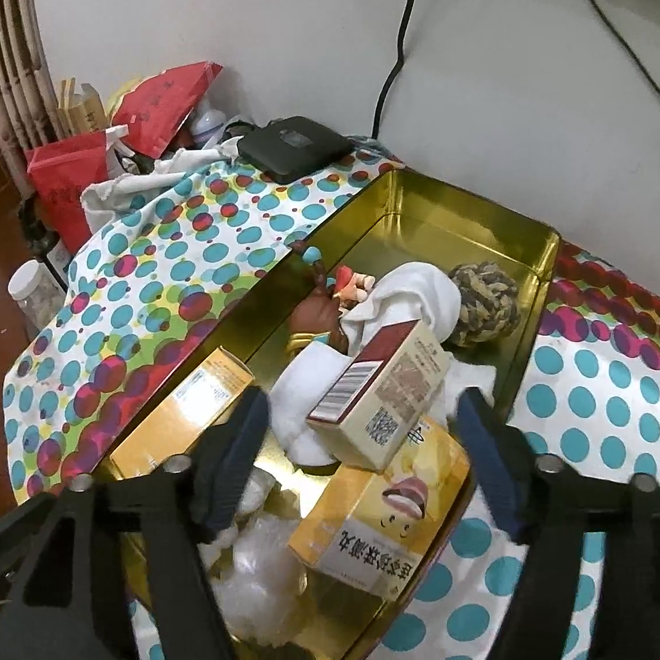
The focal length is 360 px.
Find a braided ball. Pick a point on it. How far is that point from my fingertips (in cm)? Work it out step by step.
Where the fingertips would meet: at (366, 399), depth ≈ 12.9 cm
Braided ball: at (485, 302), depth ≈ 20.1 cm
Forward = object depth - fingertip depth = 20.1 - 12.9 = 7.2 cm
Right of the fingertips ≈ 7.0 cm
Down from the fingertips ≈ -3.6 cm
Distance = sqrt(forward^2 + right^2 + down^2) = sqrt(7.2^2 + 7.0^2 + (-3.6)^2) = 10.7 cm
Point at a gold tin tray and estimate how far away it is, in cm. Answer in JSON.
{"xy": [477, 203], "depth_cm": 26.1}
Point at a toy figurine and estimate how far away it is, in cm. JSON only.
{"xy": [329, 302], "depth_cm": 20.3}
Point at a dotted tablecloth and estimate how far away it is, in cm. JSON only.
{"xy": [155, 279], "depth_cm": 27.5}
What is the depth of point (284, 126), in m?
0.394
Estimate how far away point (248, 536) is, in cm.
12.9
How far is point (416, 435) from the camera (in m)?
0.147
